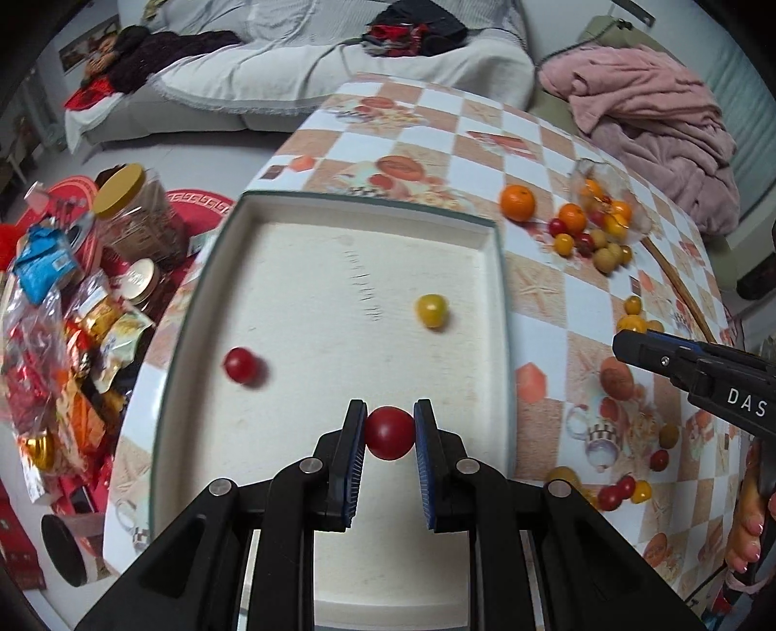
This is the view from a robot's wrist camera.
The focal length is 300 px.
Operator: If you slide a sheet of paper up over the printed photo from its bottom edge, which of the red cherry tomato at pixel (389, 428) or the yellow cherry tomato at pixel (432, 305) gets hidden first?
Robot: The red cherry tomato.
Operator: If someone denied that the yellow cherry tomato at pixel (432, 305) is farther from the camera than the red cherry tomato at pixel (389, 428), would they be right or wrong?
Robot: Wrong.
Operator: If the red cherry tomato at pixel (389, 428) and the yellow cherry tomato at pixel (432, 305) swapped places, would the red cherry tomato at pixel (389, 428) look bigger to the camera afterward?
Robot: No.
